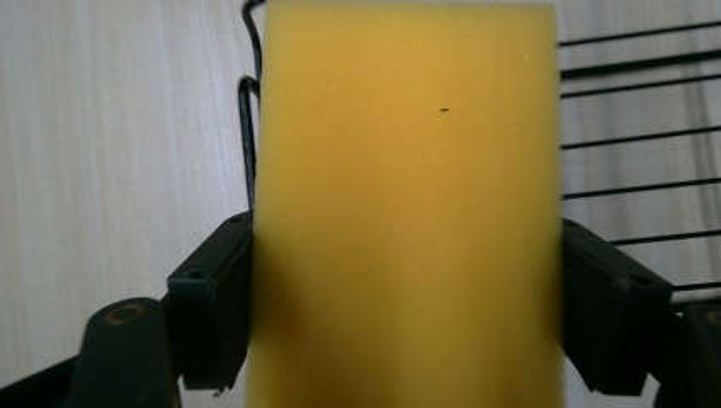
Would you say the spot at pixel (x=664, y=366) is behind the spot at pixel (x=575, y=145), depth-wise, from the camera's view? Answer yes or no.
no
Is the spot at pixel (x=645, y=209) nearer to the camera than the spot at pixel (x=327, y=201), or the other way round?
the spot at pixel (x=327, y=201)
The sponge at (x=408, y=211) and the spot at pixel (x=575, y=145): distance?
4.7 inches
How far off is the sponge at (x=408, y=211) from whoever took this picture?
3.1 inches
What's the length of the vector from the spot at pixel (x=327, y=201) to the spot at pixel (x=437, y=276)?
1.1 inches
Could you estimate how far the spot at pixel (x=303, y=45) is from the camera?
3.2 inches
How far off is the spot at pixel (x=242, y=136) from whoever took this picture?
6.7 inches
